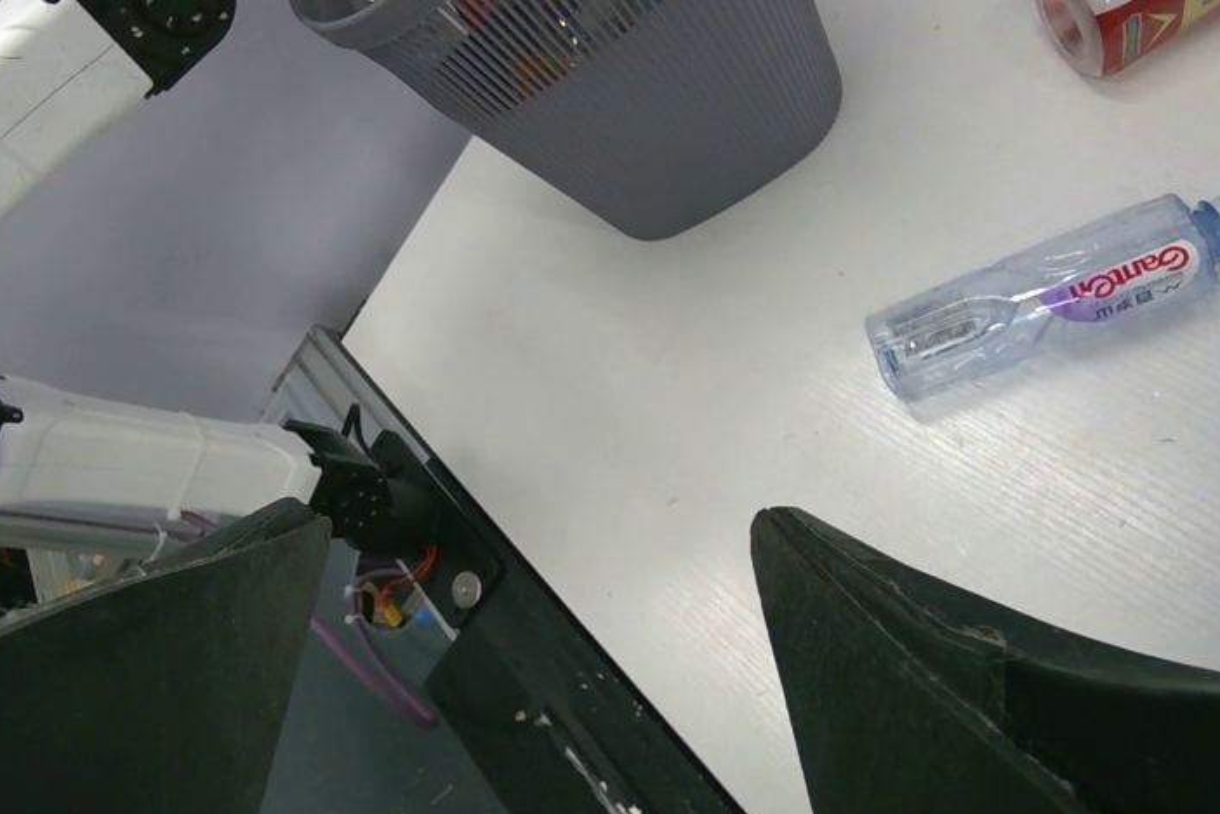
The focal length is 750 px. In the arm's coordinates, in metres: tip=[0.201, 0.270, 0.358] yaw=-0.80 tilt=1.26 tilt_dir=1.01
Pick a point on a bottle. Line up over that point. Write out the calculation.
Bottle: at (1135, 265)
Going straight down, the gripper lands at: (907, 600)
Offset right in the picture ≈ 0.131 m
Offset up in the picture ≈ 0.148 m
Picture right, in the arm's axes = (cos(yaw), sin(yaw)) = (cos(-0.80), sin(-0.80)) = (0.697, -0.717)
Picture up, in the arm's axes = (-sin(yaw), cos(yaw)) = (0.717, 0.697)
Move = offset right × picture right + offset up × picture up = 0.131 × (0.697, -0.717) + 0.148 × (0.717, 0.697) = (0.197, 0.009) m
New position = tip + move = (0.201, 0.270) + (0.197, 0.009) = (0.398, 0.279) m
Distance to move = √(0.197² + 0.009²) = 0.197 m
Already lined up (within 0.02 m)? 0.197 ≥ 0.02, so no
